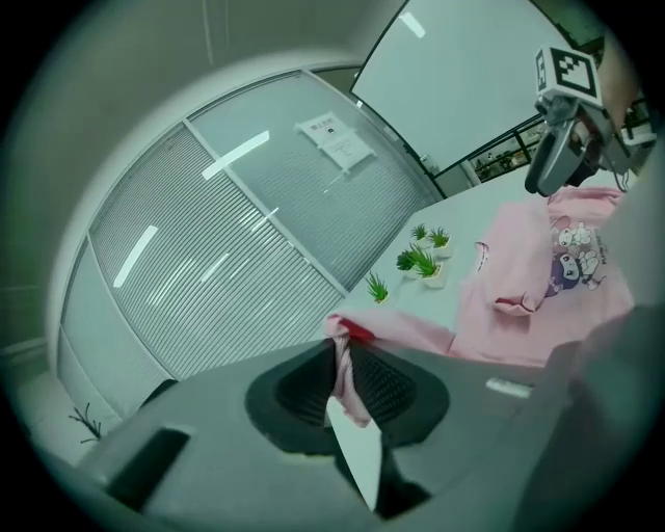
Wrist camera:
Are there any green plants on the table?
Yes, there are.

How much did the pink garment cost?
Can't tell from the photo.

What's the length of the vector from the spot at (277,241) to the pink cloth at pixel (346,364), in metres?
Looks like 0.762 m.

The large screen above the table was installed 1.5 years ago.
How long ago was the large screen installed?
The large screen was installed 1.5 years ago.

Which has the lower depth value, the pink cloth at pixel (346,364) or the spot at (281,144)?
The pink cloth at pixel (346,364).

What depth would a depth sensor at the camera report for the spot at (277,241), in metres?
Approximately 0.776 m.

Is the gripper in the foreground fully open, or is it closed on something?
Closed on something

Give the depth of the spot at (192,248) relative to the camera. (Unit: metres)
It's 0.637 m away.

